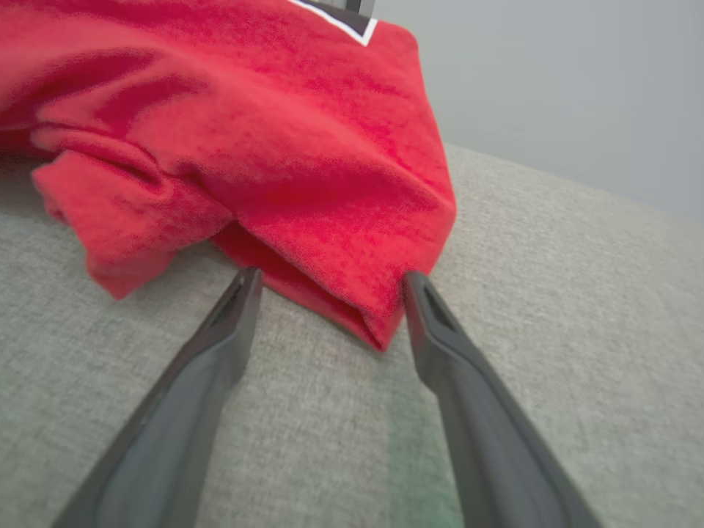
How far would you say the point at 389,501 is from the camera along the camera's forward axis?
79 mm

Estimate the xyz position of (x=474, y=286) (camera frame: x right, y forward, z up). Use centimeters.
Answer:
(4.6, 13.8, -0.8)

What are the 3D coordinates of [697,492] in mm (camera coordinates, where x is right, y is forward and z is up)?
(96, 97, -63)

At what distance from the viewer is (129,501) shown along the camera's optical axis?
0.164ft

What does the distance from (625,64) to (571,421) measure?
0.542 m

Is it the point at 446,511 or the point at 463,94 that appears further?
the point at 463,94

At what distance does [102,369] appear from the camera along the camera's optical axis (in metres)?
0.084

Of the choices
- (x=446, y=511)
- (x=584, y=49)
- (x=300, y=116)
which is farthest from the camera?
(x=584, y=49)

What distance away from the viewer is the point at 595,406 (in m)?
0.110

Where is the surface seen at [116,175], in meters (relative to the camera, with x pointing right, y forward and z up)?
(-0.060, 0.087, 0.022)

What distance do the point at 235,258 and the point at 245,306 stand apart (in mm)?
33

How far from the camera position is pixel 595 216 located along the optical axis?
0.219 meters

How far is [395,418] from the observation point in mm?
93

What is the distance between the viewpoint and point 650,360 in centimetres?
13.1

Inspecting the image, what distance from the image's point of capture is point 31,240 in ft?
0.347

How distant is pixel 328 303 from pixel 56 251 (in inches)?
3.38

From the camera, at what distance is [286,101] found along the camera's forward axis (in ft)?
0.345

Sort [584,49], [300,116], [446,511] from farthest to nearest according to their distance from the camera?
1. [584,49]
2. [300,116]
3. [446,511]

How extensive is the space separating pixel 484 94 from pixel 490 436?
54.7 centimetres

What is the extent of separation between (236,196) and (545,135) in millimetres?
558

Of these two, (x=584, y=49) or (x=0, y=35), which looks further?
(x=584, y=49)

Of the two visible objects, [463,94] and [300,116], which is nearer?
[300,116]

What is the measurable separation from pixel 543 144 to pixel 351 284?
0.546m
